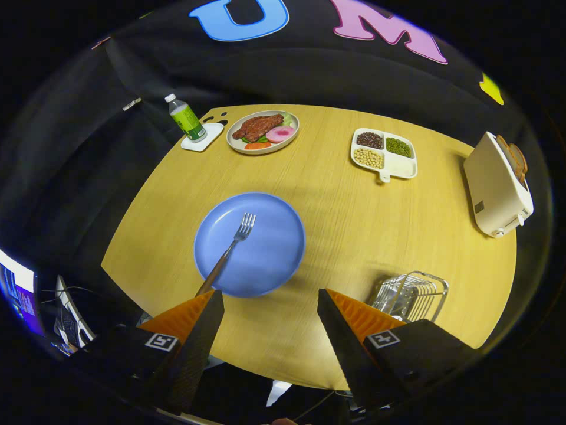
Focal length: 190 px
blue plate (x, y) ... (273, 260)
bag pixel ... Can't see any bag.
